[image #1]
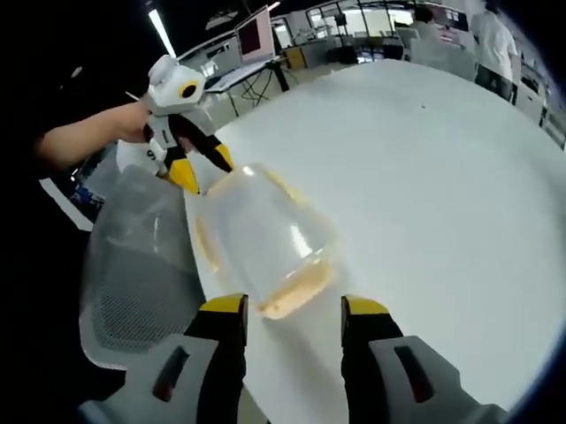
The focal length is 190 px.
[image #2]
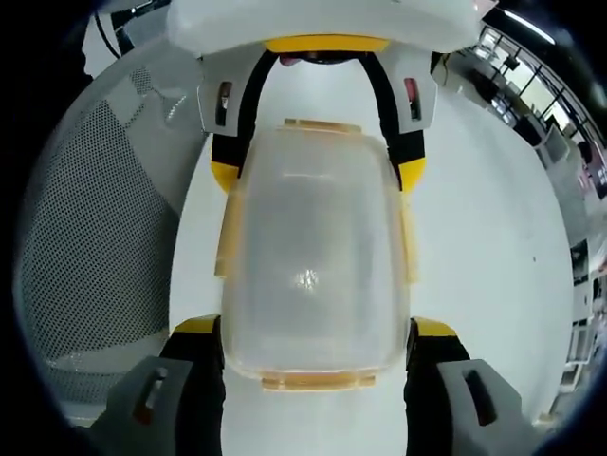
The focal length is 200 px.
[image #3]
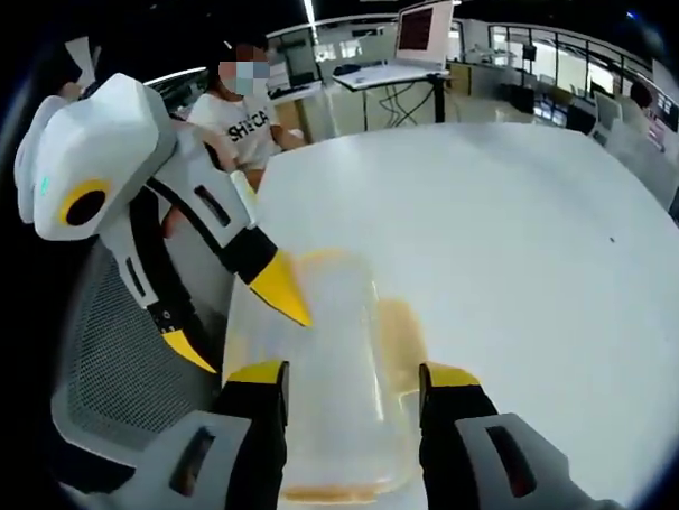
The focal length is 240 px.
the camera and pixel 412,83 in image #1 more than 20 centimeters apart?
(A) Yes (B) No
A
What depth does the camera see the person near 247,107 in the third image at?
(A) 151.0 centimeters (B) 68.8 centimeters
B
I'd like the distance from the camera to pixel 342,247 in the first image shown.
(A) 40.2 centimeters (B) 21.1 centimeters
B
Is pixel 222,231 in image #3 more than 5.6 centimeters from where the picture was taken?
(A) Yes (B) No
A
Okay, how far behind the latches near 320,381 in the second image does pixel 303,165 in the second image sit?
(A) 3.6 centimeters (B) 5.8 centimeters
B
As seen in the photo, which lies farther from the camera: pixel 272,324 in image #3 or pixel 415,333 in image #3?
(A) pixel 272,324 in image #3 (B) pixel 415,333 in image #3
A
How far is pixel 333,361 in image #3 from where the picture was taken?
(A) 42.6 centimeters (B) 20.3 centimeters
B
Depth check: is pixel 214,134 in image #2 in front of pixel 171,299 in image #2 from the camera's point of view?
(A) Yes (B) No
A
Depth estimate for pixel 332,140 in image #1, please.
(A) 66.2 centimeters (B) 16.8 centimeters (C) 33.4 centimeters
C
